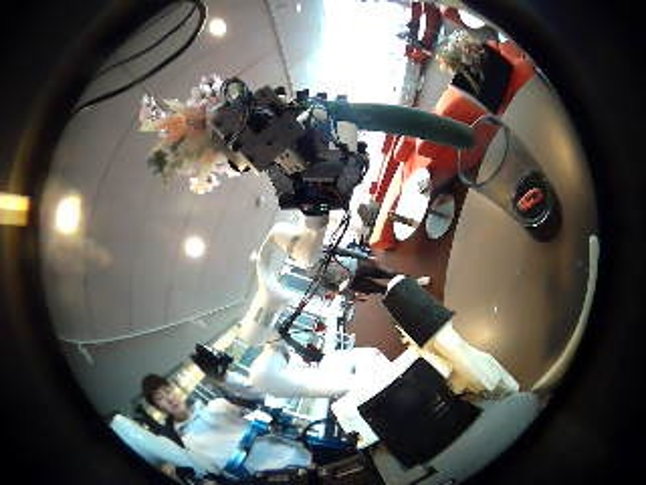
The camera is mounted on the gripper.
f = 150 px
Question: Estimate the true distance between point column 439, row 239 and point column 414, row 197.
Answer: The distance is about 0.59 m.

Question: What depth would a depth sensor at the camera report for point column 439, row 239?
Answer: Approximately 1.50 m.

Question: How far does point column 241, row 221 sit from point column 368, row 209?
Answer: Estimated: 3.36 m.

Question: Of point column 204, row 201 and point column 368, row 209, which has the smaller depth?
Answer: Pretty sure it's point column 204, row 201.

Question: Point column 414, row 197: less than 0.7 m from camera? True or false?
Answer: False

